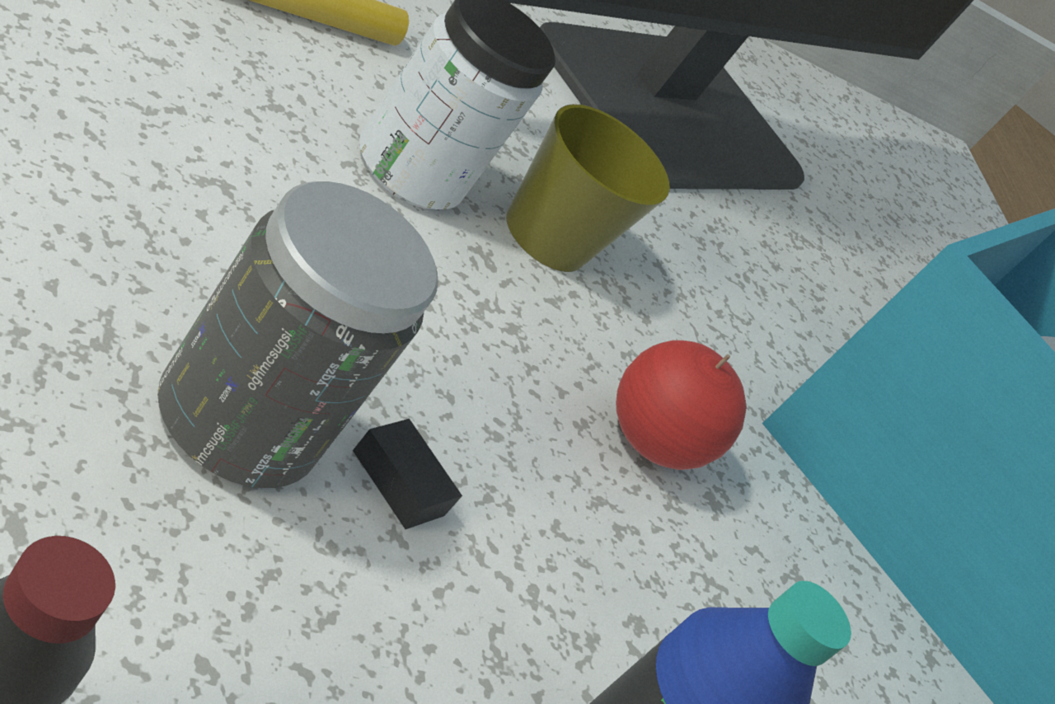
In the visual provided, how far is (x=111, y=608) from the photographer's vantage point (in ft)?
1.881

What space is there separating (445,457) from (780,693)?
0.241 meters

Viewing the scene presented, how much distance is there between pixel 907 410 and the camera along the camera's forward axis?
0.866 meters

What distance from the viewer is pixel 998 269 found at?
965 millimetres

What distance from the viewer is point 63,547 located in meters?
0.445

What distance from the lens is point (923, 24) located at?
1252mm

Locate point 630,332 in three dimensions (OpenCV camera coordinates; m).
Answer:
(0.065, -0.012, 0.913)

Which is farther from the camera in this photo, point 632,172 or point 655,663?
point 632,172

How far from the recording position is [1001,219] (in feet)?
4.628

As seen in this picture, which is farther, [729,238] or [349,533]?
[729,238]

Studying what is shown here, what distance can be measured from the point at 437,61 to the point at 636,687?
1.263 feet

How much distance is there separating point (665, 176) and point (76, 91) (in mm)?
353

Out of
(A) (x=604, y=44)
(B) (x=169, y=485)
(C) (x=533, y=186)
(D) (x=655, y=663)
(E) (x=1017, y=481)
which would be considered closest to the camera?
(D) (x=655, y=663)

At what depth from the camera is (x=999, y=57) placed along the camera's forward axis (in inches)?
56.10

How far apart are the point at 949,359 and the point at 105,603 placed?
55.4cm

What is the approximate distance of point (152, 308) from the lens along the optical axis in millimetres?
693

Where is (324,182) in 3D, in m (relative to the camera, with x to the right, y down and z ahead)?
(-0.086, -0.072, 0.618)
